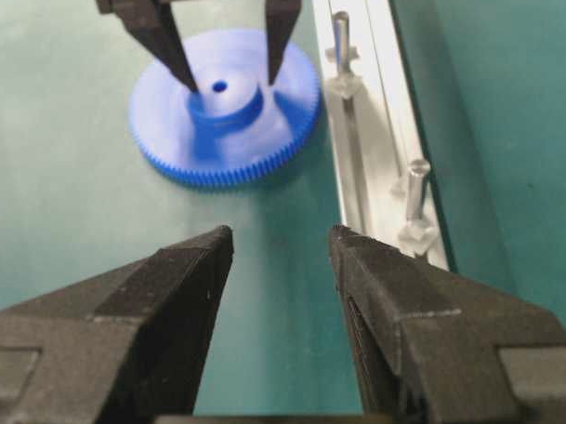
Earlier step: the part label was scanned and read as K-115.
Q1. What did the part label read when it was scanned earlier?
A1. The part label read K-115.

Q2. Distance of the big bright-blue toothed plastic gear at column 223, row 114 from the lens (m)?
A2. Roughly 0.426 meters

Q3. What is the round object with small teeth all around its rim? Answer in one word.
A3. Gear

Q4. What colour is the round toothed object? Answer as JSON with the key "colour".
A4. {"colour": "blue"}

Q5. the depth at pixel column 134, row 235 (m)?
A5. Roughly 0.421 meters

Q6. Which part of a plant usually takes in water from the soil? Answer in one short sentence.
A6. The roots usually take in water from the soil.

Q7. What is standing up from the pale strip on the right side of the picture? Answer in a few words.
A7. Two metal pegs

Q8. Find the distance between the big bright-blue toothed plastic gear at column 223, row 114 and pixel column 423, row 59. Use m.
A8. Roughly 0.164 meters

